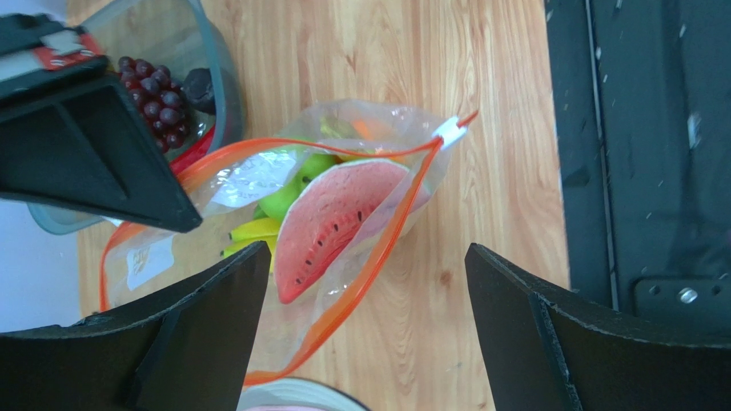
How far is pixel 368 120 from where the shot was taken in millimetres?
406

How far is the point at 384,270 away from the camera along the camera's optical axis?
0.409 meters

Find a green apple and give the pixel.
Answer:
[296, 193]

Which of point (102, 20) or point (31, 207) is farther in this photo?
point (31, 207)

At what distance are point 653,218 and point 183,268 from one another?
547mm

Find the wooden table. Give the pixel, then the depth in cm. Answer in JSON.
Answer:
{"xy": [498, 197], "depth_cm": 36.8}

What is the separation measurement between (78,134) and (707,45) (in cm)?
44.3

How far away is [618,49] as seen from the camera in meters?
0.331

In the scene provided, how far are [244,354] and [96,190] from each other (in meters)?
0.108

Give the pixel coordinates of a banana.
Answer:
(254,229)

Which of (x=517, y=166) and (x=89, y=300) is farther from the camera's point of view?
(x=89, y=300)

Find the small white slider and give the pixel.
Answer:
(448,133)

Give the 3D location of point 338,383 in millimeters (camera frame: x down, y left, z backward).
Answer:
(202, 37, -427)

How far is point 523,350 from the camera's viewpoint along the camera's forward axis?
0.094 m

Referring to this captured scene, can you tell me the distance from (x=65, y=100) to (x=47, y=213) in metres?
0.477

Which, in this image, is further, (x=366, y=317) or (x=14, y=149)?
(x=366, y=317)

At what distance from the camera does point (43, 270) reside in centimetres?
55.1

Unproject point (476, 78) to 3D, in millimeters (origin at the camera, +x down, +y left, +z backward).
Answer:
(-133, -107, -376)

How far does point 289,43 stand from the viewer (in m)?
0.454

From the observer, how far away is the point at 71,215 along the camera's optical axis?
0.502m

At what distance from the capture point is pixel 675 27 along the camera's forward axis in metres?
0.314
